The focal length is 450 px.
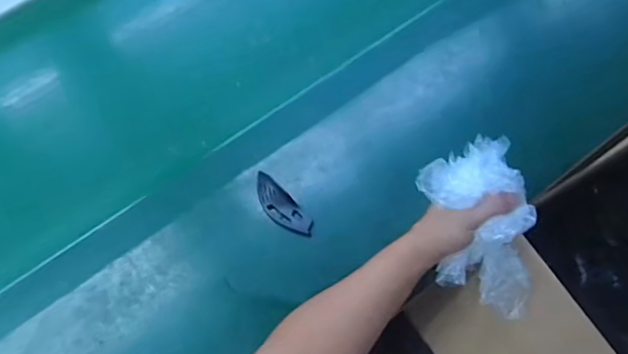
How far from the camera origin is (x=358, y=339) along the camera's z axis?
451 millimetres

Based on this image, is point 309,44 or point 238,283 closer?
point 238,283

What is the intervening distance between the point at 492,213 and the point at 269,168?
0.891ft

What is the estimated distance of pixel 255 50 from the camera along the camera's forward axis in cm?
65.0

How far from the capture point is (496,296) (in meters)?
0.497

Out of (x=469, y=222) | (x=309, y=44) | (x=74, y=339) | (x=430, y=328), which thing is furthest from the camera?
(x=309, y=44)

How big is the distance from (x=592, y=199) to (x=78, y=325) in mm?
752

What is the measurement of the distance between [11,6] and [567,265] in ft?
3.111

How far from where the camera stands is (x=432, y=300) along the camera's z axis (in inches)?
23.04

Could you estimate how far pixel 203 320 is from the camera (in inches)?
21.08

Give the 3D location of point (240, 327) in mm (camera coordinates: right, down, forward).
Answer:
(-86, 175, 534)

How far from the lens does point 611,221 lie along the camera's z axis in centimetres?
71.1

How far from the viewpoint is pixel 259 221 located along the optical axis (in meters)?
0.560

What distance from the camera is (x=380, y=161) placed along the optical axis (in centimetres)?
59.6

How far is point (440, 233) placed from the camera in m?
0.487

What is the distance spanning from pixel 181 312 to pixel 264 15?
1.390ft

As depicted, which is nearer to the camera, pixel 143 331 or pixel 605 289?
pixel 143 331

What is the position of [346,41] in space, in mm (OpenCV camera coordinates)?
(47, -194, 644)

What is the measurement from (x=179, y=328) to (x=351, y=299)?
0.212 meters

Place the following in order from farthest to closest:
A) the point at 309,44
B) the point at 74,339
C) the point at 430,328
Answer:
the point at 309,44 > the point at 430,328 > the point at 74,339

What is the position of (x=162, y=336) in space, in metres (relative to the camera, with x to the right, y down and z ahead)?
(-0.175, 0.184, 0.531)

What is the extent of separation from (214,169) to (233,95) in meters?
0.112
